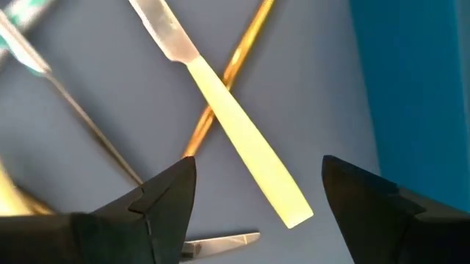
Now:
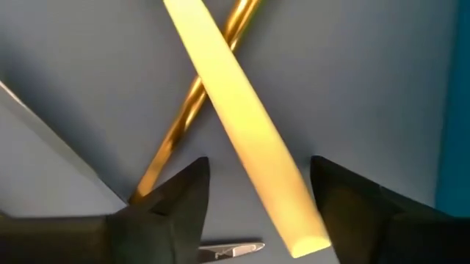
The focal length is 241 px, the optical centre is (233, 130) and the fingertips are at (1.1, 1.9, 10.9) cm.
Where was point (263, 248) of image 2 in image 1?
[259, 239]
